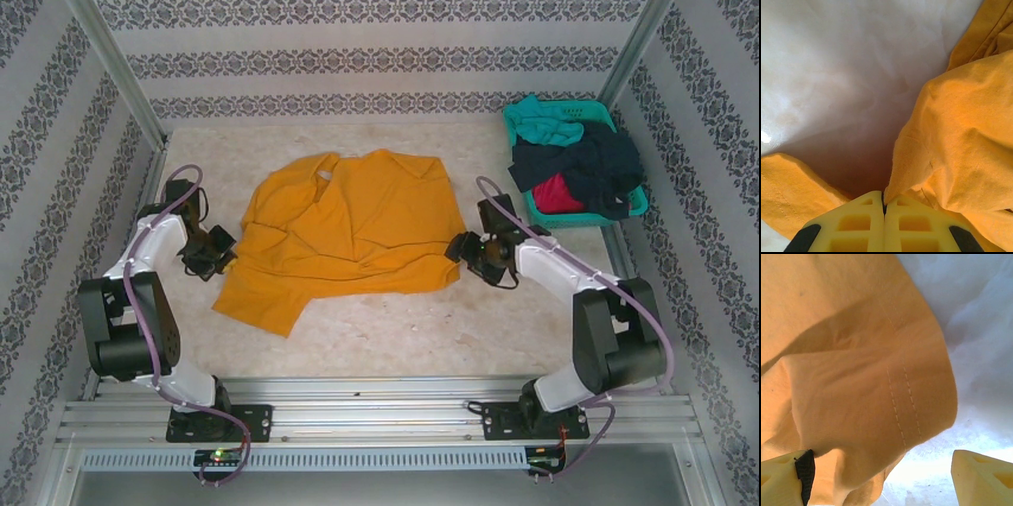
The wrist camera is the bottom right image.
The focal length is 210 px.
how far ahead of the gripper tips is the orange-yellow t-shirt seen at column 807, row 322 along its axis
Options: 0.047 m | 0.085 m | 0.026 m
0.085 m
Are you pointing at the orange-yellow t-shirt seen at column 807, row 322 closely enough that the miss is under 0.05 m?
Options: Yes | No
No
